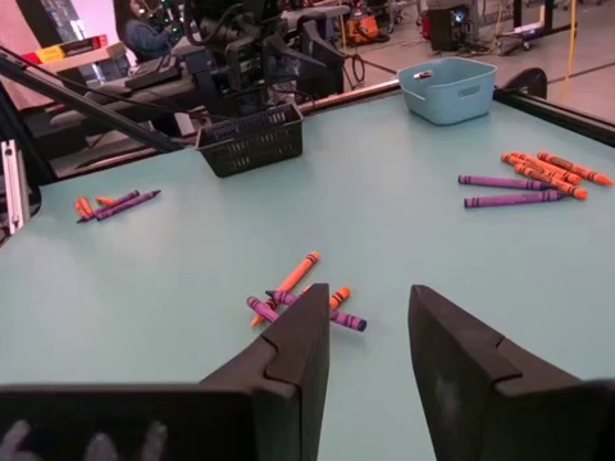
The spot at pixel (7, 199) has a depth from the camera of 71.0 cm.
Of the spot at pixel (333, 400) and the spot at pixel (242, 122), the one farther from the camera is the spot at pixel (242, 122).
Relative to the camera, the spot at pixel (490, 368) sits at a depth of 6.4 cm.
The depth at the spot at pixel (523, 223) is 32.2 cm.
The distance from the camera to the spot at pixel (363, 146) comes out to 56.3 cm.
From the lens, the spot at pixel (36, 104) is about 76.5 cm away.
distance from the spot at pixel (363, 146) to the spot at pixel (490, 368) is roughly 51.9 cm
